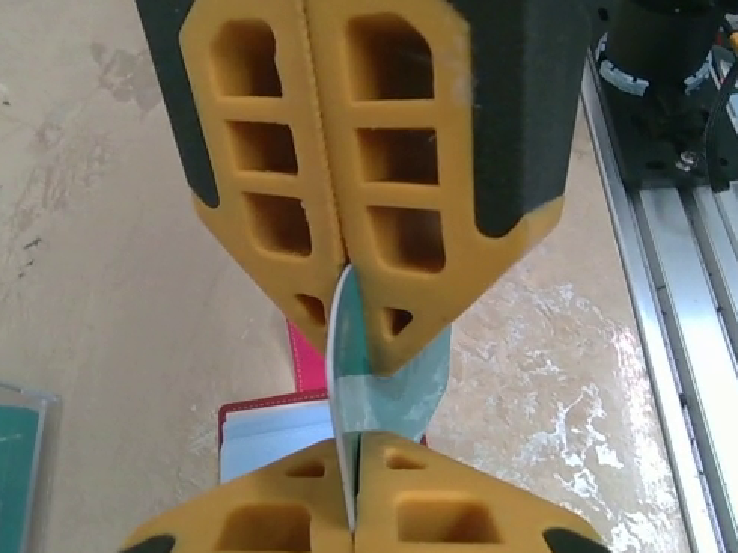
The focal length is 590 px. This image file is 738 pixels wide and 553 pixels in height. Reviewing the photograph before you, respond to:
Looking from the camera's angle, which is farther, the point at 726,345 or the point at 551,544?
the point at 726,345

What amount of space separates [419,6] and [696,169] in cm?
34.1

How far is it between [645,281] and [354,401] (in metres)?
0.28

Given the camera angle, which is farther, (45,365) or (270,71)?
(45,365)

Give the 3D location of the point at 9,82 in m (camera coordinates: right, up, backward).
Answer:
(-0.311, 0.168, -0.484)

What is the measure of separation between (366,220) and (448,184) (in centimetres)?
1.3

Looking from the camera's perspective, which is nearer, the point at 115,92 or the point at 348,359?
the point at 348,359

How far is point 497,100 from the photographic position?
0.07 m

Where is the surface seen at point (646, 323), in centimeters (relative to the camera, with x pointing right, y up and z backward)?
(14.5, -2.4, -31.3)

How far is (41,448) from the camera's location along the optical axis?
31.4cm

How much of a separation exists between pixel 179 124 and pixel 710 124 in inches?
14.35

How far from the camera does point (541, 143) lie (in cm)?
6.9

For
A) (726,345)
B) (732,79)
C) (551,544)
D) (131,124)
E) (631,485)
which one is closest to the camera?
(551,544)

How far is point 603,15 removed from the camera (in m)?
0.43

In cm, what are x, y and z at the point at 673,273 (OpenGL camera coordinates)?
(16.6, 0.2, -32.5)

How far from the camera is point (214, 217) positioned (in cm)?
9.2

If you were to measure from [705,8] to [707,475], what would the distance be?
244 millimetres

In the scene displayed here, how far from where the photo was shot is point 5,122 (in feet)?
1.50

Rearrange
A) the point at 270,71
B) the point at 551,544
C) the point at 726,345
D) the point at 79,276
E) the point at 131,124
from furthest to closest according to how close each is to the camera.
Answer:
the point at 131,124
the point at 79,276
the point at 726,345
the point at 270,71
the point at 551,544

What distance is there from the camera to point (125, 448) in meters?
0.31

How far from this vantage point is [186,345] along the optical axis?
0.34 metres

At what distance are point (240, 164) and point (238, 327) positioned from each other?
26.4 cm

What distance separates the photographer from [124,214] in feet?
1.29
